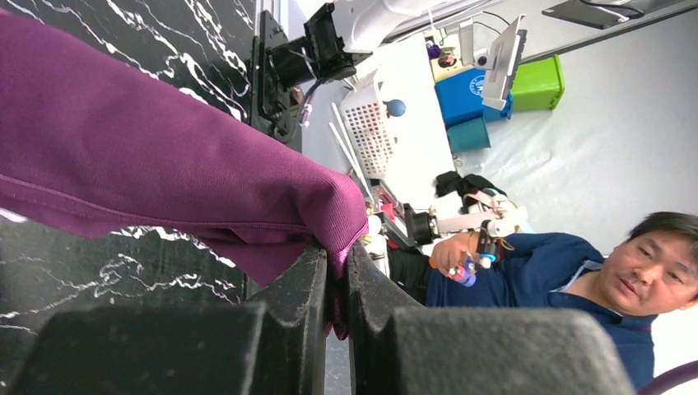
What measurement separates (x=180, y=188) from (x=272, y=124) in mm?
359

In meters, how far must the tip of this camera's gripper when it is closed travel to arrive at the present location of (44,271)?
0.18

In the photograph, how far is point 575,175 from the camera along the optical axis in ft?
6.60

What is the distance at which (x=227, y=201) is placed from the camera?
145 mm

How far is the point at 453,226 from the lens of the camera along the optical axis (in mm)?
1041

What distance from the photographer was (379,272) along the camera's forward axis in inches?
4.05

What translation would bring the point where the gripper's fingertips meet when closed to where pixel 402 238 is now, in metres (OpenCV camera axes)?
(0.166, 0.084, 0.818)

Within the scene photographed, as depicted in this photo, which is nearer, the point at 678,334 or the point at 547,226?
the point at 678,334

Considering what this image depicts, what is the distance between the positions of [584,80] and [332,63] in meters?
2.29

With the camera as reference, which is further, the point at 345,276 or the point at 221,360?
the point at 345,276

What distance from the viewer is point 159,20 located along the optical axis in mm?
335

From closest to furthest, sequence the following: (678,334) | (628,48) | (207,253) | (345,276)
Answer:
(345,276) → (207,253) → (678,334) → (628,48)

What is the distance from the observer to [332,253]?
0.12m

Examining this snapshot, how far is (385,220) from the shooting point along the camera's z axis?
0.86m

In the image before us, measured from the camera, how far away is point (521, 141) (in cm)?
217.8

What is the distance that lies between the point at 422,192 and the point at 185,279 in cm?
162.1

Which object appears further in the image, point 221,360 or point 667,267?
point 667,267

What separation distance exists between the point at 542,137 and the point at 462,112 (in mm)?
534

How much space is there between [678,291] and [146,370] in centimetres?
93.7

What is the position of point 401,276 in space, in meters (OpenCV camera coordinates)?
(0.160, 0.207, 0.971)

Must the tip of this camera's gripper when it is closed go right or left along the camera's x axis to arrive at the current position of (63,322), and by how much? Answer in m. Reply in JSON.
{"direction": "left", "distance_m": 0.024}

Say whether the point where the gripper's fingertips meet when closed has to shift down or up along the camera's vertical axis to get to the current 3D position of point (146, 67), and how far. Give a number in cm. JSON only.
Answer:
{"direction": "up", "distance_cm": 13.5}

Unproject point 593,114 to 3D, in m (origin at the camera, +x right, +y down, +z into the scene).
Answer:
(1.474, -0.505, 2.063)

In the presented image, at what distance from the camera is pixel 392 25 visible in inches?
16.58

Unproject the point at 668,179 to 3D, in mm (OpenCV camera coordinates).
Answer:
(1704, -110, 1835)

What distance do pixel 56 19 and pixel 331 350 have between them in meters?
0.47

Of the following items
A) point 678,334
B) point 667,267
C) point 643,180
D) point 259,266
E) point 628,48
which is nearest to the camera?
point 259,266
